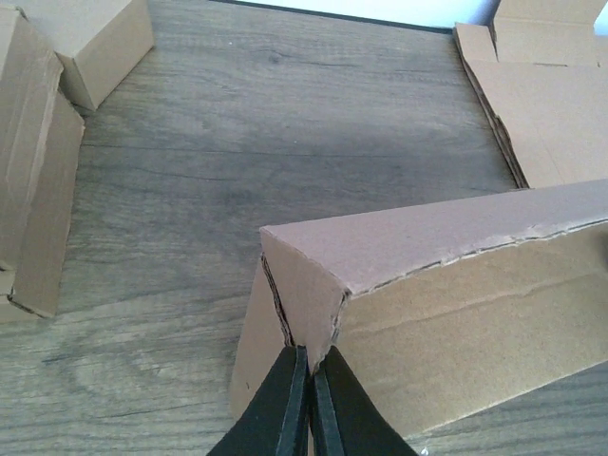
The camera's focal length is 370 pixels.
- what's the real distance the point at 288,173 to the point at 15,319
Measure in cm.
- approx. 24.7 cm
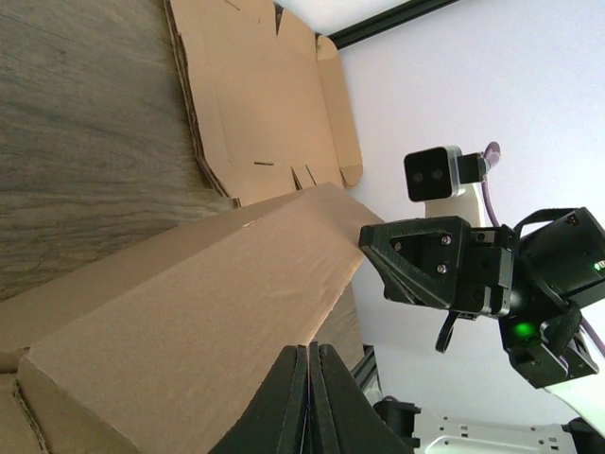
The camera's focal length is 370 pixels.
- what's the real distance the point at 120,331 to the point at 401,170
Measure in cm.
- approx. 81.2 cm
